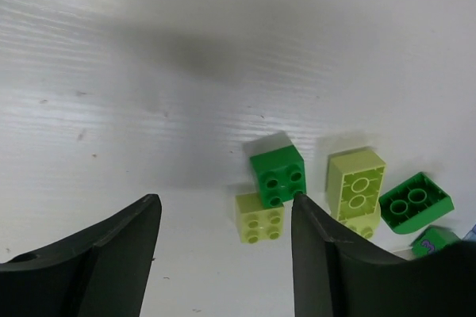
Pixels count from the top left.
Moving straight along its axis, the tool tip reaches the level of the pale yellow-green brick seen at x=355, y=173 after 50 mm.
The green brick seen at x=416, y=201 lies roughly 184 mm from the fingertips.
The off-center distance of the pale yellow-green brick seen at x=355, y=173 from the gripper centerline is 92 mm to the right.
